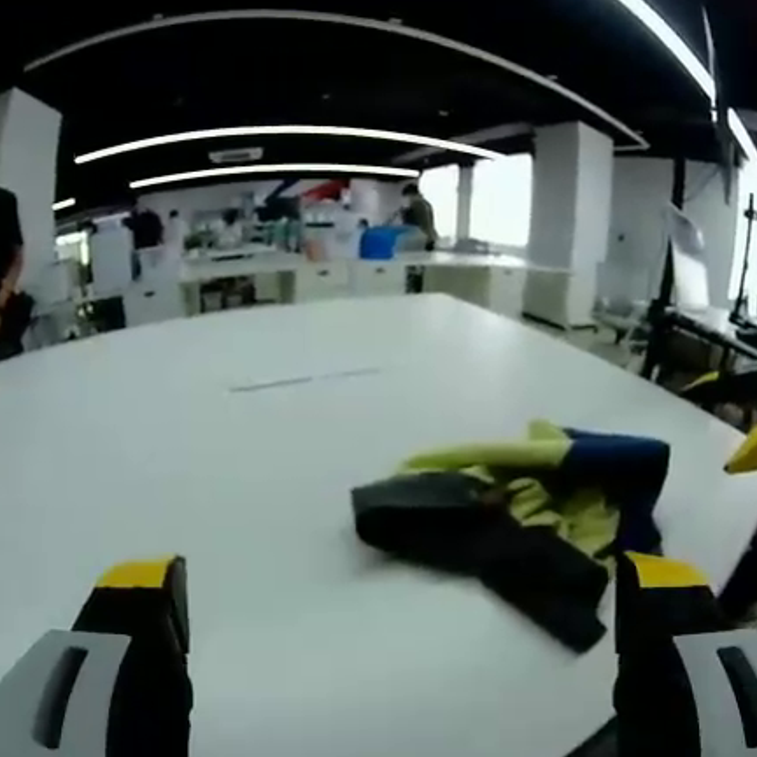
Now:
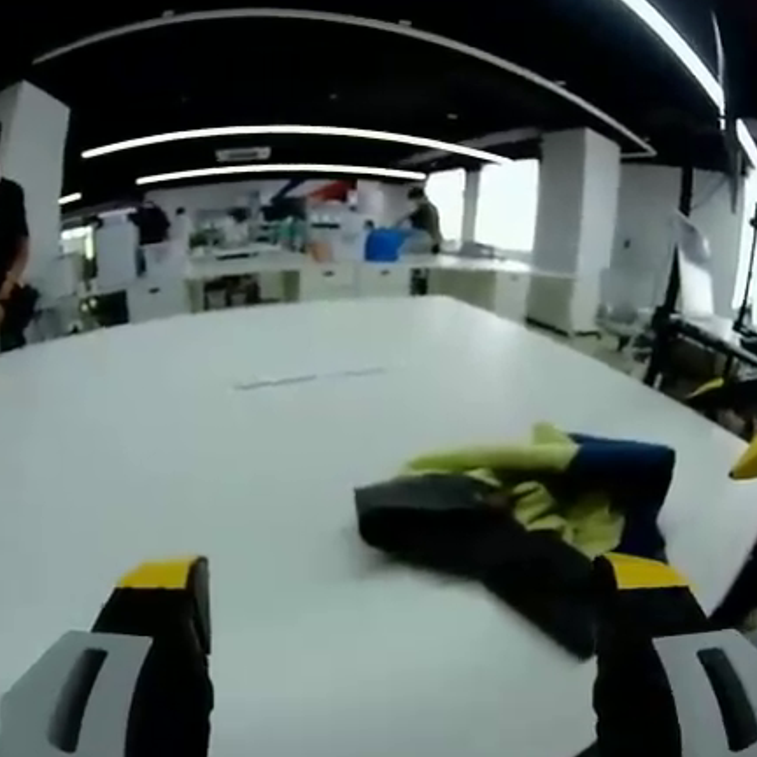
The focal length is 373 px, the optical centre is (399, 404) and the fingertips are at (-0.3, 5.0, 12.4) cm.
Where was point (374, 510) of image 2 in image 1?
[370, 510]
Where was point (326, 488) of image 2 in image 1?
[321, 488]
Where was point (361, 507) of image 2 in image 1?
[358, 507]
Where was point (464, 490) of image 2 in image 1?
[459, 488]
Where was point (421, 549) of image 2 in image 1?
[418, 547]
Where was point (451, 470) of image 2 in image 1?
[446, 468]
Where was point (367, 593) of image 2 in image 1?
[363, 591]
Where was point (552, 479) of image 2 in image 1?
[547, 475]
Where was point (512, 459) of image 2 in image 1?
[507, 456]
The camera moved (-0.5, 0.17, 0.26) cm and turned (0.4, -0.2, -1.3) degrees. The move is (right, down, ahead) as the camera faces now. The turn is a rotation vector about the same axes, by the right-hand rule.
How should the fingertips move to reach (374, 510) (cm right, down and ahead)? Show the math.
Match in image 1: (370, 510)
Lens distortion: small
Corrected for the turn = (370, 510) rotated by (-0.4, 0.2, 1.3) degrees = (369, 512)
Parallax in x = 369 - 374 = -5 px, too small to triangulate
Estimated depth ≈ 25.6 cm
Right of the camera ≈ -1.8 cm
Down from the camera ≈ 7.6 cm
From the fingertips = (right, down, depth) - fingertips = (-1.8, 7.6, 25.6) - (-0.3, 5.0, 12.4) = (-1.5, 2.6, 13.2) cm
Is that point where the fingertips would close? no
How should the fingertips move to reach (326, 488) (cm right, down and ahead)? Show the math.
Match in image 1: (321, 488)
Lens distortion: small
Corrected for the turn = (321, 488) rotated by (-0.4, 0.2, 1.3) degrees = (320, 489)
Parallax in x = 320 - 326 = -6 px, too small to triangulate
Estimated depth ≈ 34.1 cm
Right of the camera ≈ -6.9 cm
Down from the camera ≈ 7.9 cm
From the fingertips = (right, down, depth) - fingertips = (-6.9, 7.9, 34.1) - (-0.3, 5.0, 12.4) = (-6.6, 2.9, 21.7) cm
Is that point where the fingertips would close? no
